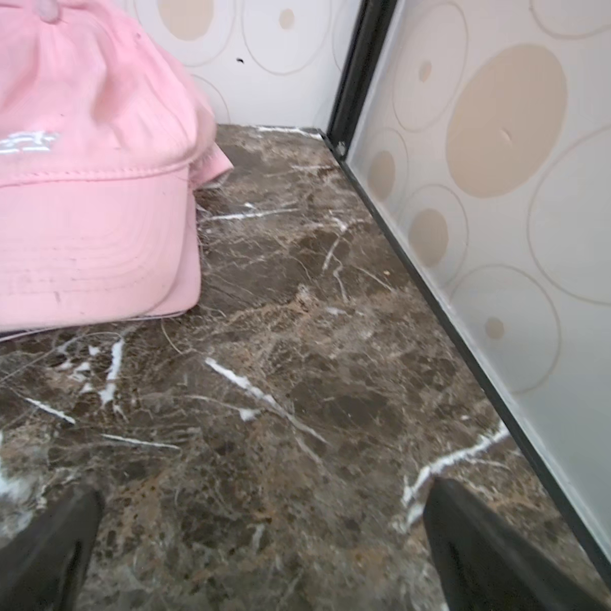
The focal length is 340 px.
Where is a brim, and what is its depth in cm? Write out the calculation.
Location: (65, 253)
Edge pixels: (47, 183), (62, 326)
Size in the image = √((62 − 47)² + (326 − 183)²) = 144 px
Real size ≈ 7.3 cm
Depth = focal length × real size ÷ size in the image = 340 × 7.3 ÷ 144 = 17.2 cm
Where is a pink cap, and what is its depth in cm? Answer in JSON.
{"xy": [65, 119], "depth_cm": 19.2}
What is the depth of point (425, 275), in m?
0.37
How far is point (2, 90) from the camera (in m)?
0.21
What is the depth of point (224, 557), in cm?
15.4
